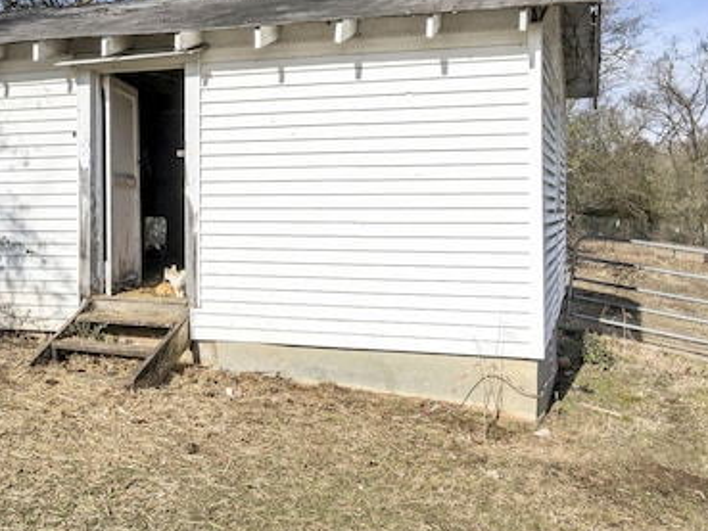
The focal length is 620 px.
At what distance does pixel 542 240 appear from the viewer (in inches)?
180

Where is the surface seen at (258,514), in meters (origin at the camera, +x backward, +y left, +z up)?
(-3.23, 0.48, -1.23)

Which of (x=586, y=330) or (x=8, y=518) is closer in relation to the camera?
(x=8, y=518)

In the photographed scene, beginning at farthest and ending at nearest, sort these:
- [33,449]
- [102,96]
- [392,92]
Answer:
[102,96] → [392,92] → [33,449]

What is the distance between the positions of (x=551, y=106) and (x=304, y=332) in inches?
115

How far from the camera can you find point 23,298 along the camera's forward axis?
595 cm

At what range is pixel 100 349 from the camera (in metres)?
5.29

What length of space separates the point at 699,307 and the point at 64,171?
10124 mm

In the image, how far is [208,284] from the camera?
5.35 meters

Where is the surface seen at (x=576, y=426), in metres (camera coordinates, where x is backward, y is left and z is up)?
(-4.86, -1.69, -1.21)

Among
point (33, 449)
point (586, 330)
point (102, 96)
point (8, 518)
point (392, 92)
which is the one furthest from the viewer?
point (586, 330)

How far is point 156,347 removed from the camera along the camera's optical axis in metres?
5.08

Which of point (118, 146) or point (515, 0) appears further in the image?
point (118, 146)

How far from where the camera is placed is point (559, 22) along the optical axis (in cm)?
546

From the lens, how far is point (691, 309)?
10.5 m

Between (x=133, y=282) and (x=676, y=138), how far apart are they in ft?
102

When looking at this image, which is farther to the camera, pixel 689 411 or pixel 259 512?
pixel 689 411

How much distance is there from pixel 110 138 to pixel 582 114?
13980mm

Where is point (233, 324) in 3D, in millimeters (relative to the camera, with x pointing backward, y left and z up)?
(-5324, 1022, -491)

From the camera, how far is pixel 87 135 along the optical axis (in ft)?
18.4

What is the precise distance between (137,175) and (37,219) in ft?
3.47

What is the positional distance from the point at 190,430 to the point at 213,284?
144 cm

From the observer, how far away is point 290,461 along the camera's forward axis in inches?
153
